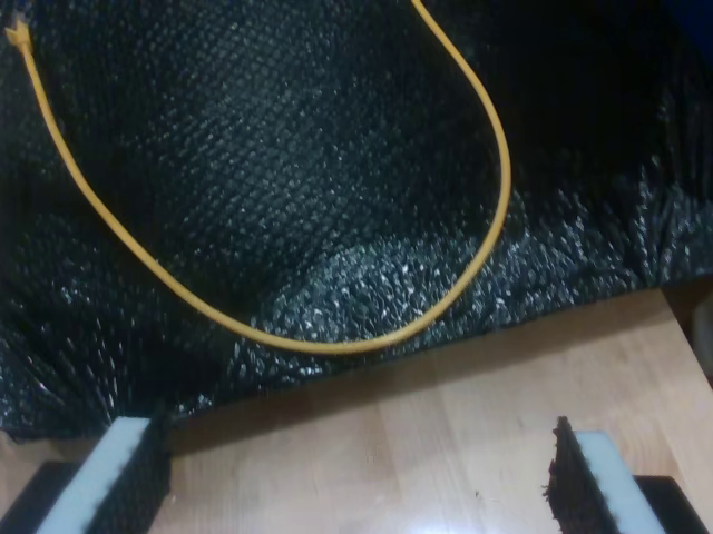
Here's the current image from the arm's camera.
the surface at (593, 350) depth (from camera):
405 millimeters
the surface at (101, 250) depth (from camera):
418 millimeters
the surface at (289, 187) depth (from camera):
437 millimeters
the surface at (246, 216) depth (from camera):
427 millimeters
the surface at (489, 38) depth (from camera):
503 millimeters
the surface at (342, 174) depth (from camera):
444 millimeters
